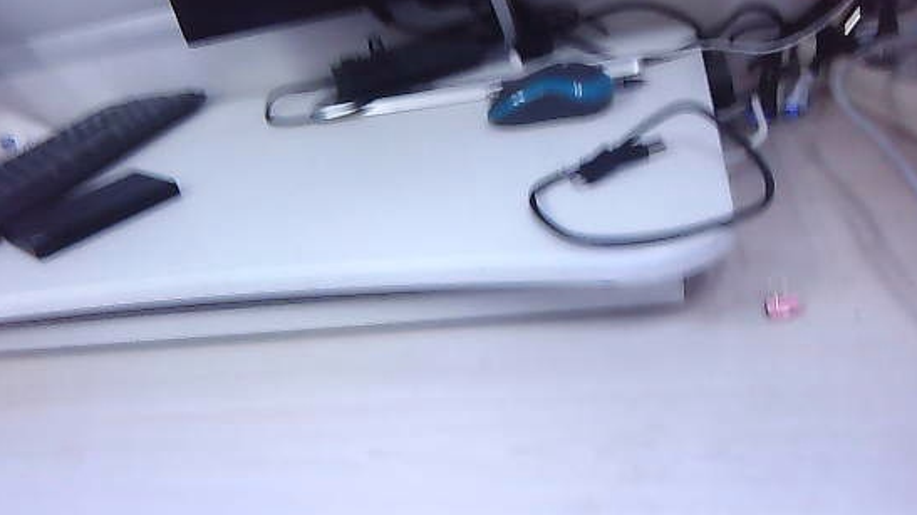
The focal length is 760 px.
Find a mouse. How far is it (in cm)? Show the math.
Pixel: (549, 94)
Opposite edges: (492, 102), (615, 83)
Apparent span = sqrt((615 - 492)^2 + (102 - 83)^2) = 124 px
Actual span ≈ 9.1 cm
Distance = focal length * actual span / apparent span = 760 * 9.1 / 124 = 55.8 cm
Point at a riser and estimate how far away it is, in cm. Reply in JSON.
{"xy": [416, 220], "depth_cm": 47.1}
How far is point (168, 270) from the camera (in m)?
0.49
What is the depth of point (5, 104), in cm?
96.6
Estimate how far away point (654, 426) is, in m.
0.35
